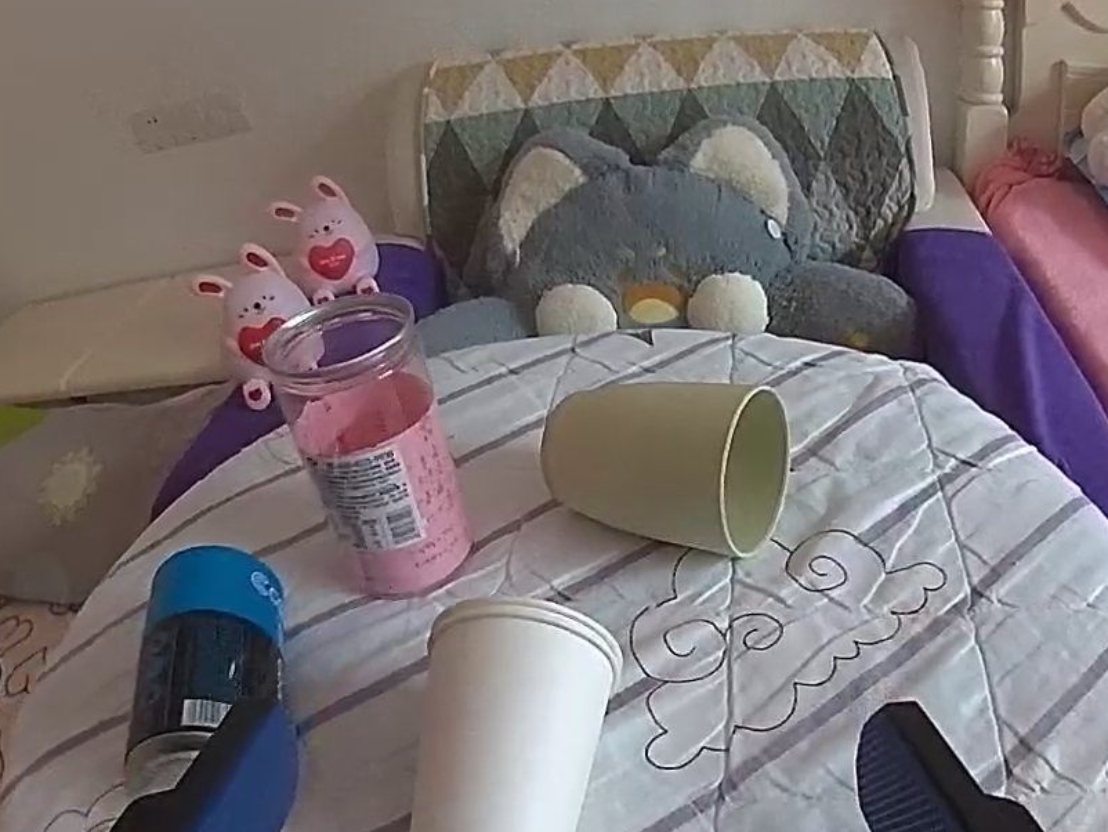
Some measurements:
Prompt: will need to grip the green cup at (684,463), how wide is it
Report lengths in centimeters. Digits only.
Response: 7.2

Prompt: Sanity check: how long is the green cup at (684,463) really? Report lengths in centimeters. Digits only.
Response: 12.3

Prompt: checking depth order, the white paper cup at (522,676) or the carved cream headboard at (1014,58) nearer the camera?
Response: white paper cup

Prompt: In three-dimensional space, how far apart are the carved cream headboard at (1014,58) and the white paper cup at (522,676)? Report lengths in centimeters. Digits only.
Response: 123.7

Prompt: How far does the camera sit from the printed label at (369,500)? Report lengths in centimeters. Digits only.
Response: 37.4

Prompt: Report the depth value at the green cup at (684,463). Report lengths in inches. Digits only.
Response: 14.5

